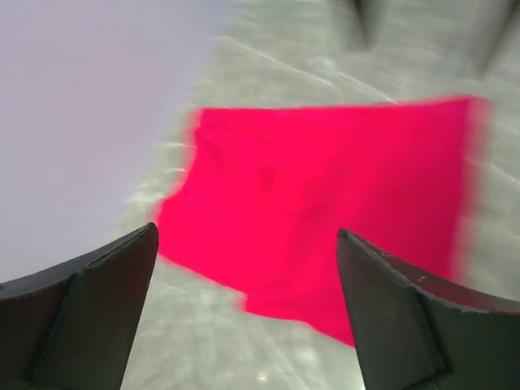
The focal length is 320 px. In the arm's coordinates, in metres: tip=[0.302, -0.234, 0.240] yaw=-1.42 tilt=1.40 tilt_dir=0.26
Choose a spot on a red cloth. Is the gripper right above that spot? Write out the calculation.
Red cloth: at (279, 178)
Where the gripper would land: (375, 303)
Offset right in the picture ≈ -0.098 m
Offset up in the picture ≈ 0.168 m
Picture right, in the arm's axes = (cos(yaw), sin(yaw)) = (cos(-1.42), sin(-1.42)) = (0.150, -0.989)
Picture up, in the arm's axes = (-sin(yaw), cos(yaw)) = (0.989, 0.150)
Move = offset right × picture right + offset up × picture up = -0.098 × (0.150, -0.989) + 0.168 × (0.989, 0.150) = (0.151, 0.122) m
Goal = tip + move = (0.302, -0.234) + (0.151, 0.122) = (0.453, -0.112) m
Distance to move = √(0.151² + 0.122²) = 0.194 m
Lined up (within 0.02 m)? 0.194 ≥ 0.02, so no
